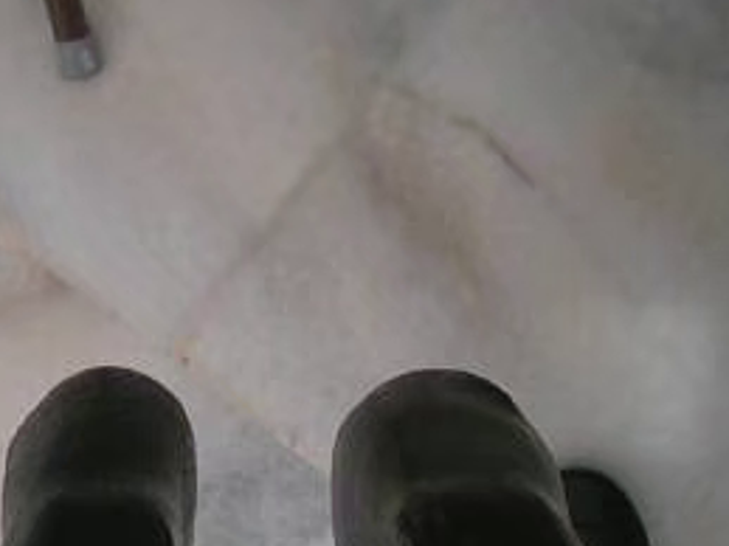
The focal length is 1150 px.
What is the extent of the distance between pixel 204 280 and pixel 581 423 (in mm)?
208

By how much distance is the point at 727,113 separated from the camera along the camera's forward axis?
614mm

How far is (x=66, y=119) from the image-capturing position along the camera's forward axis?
61.7 centimetres

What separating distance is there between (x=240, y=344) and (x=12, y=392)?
0.129 m

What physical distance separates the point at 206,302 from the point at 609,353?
20.7cm

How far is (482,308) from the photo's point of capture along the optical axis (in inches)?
23.91

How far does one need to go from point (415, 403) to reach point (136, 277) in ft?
1.753

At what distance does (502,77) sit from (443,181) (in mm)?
60

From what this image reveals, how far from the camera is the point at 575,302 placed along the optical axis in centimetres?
60.8

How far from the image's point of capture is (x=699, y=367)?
60.5 cm

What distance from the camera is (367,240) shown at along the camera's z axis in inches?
24.04

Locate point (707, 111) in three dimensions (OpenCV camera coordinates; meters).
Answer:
(0.168, -0.079, 0.614)

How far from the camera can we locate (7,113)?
24.29 inches

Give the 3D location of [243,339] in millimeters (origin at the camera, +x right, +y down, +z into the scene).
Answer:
(-65, 35, 607)

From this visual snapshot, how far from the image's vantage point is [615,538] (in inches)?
22.67

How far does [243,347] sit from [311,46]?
0.530 feet

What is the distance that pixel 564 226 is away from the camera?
0.610 m

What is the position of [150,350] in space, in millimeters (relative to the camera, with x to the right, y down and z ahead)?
(-115, 41, 608)
